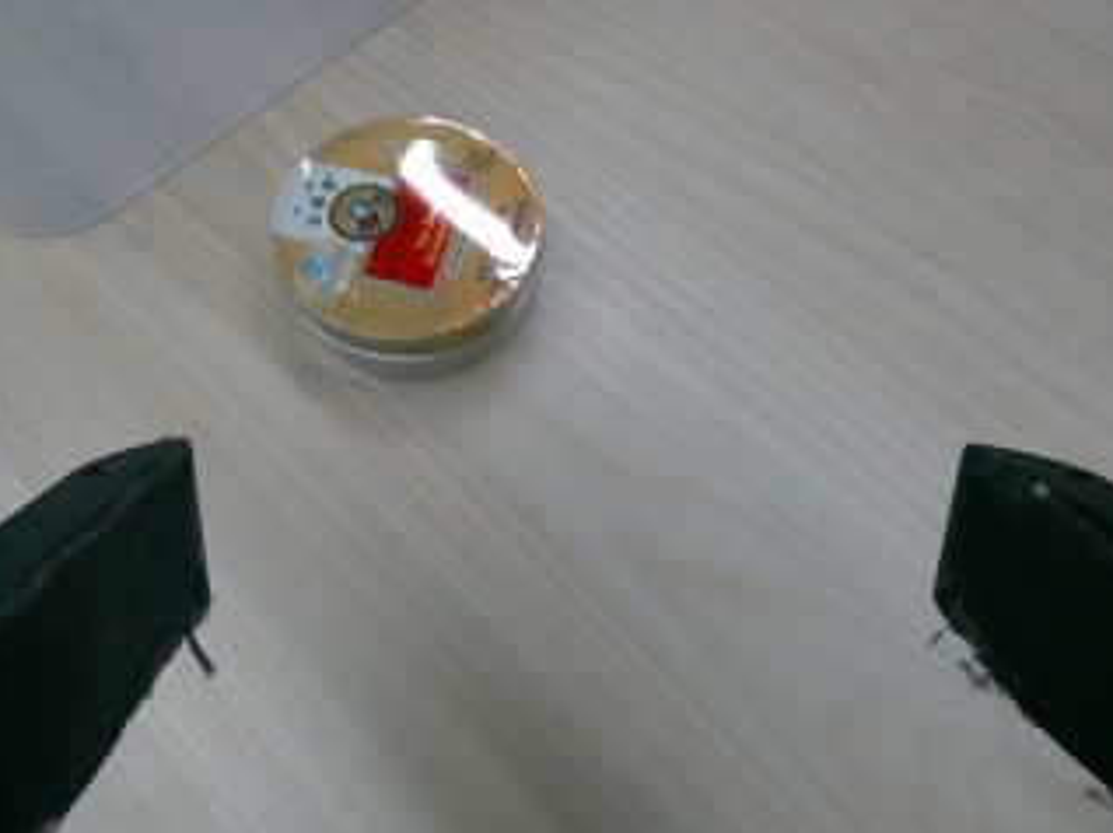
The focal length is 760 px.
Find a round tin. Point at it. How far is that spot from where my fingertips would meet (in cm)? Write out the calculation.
Where the fingertips would meet: pixel (563, 464), depth ≈ 11.2 cm
Round tin: pixel (407, 201), depth ≈ 19.8 cm
Ahead = object depth − fingertip depth = 19.8 − 11.2 = 8.6 cm
Right of the fingertips ≈ -3.4 cm
Down from the fingertips ≈ -6.3 cm
Straight-line distance = √(ahead² + right² + down²) = √(8.6² + (-3.4)² + (-6.3)²) = 11.2 cm
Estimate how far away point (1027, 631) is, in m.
0.078
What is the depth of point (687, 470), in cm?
19.5
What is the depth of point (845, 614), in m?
0.182
